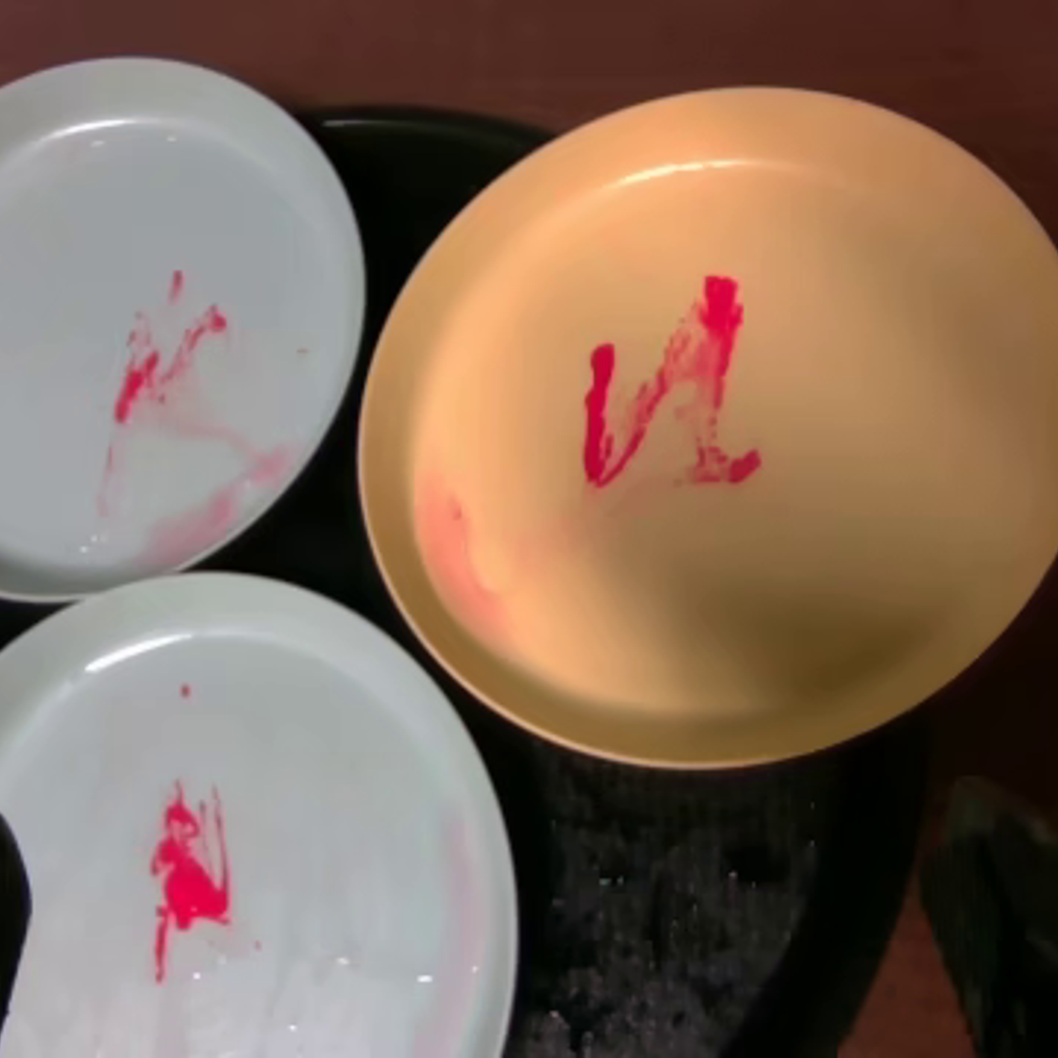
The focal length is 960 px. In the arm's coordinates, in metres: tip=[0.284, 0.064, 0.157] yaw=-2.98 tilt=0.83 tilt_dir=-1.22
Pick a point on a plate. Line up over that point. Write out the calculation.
Plate: pixel (92, 312)
Going straight down, the gripper lands at: (581, 897)
Error right in the picture ≈ -0.156 m
Error up in the picture ≈ 0.182 m
Picture right, in the arm's axes = (cos(yaw), sin(yaw)) = (cos(-2.98), sin(-2.98)) = (-0.987, -0.161)
Picture up, in the arm's axes = (-sin(yaw), cos(yaw)) = (0.161, -0.987)
Move = error right × picture right + error up × picture up = -0.156 × (-0.987, -0.161) + 0.182 × (0.161, -0.987) = (0.183, -0.155) m
New position = tip + move = (0.284, 0.064) + (0.183, -0.155) = (0.467, -0.091) m
Length of the move = √(0.183² + (-0.155)²) = 0.240 m
Already lined up (within 0.02 m)? 0.240 ≥ 0.02, so no
